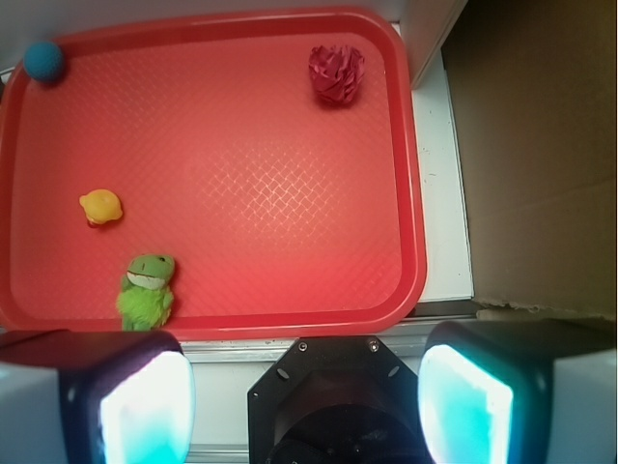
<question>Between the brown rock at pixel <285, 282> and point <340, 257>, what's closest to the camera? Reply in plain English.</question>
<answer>I can't find the brown rock in this picture.</answer>
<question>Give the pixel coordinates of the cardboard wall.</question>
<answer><541, 145></answer>
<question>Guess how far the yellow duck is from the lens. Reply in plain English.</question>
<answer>0.303m from the camera.</answer>
